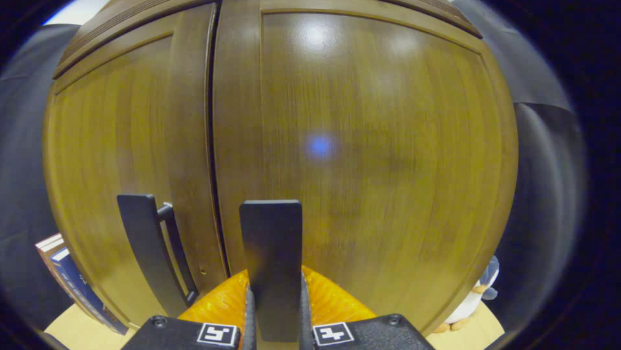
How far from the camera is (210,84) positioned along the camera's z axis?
0.375 feet

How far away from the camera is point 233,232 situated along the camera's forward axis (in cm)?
13.9

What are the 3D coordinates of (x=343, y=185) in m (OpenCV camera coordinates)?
(0.022, 0.008, 0.135)

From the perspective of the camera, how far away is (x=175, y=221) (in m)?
0.128

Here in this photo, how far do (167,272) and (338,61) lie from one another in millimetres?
194

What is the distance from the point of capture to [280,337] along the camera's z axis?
0.114 m

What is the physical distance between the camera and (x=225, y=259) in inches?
5.64

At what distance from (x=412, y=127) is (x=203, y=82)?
145mm

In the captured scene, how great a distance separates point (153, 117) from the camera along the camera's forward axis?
0.368 feet

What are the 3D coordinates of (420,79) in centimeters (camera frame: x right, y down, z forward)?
(8.3, -7.9, 12.2)

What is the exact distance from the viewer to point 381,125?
0.128 meters

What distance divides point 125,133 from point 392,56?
211mm

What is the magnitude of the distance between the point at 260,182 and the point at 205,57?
0.351 feet

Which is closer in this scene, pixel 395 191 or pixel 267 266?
pixel 267 266

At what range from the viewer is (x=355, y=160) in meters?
0.132

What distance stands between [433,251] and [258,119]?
0.617ft

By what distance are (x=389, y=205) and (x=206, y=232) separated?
0.449 feet

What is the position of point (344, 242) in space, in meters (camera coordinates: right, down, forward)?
(0.026, 0.056, 0.144)

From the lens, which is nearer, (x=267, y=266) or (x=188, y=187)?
(x=267, y=266)

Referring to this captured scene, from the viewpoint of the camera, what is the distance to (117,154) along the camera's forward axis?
0.114 metres
